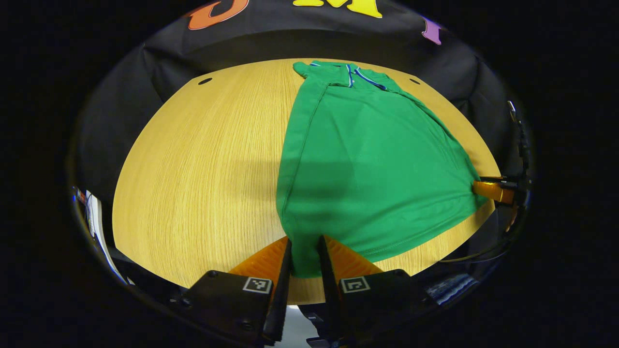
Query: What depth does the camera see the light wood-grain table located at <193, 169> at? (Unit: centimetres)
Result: Approximately 16.5 cm
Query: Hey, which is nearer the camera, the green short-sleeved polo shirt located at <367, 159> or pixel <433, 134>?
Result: The green short-sleeved polo shirt located at <367, 159>
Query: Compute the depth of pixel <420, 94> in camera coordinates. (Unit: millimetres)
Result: Approximately 339 mm
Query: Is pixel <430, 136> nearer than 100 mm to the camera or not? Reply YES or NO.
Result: NO
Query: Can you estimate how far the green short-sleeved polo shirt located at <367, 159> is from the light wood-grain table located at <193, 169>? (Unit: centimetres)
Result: Approximately 22.7 cm
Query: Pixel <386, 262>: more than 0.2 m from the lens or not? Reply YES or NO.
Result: NO
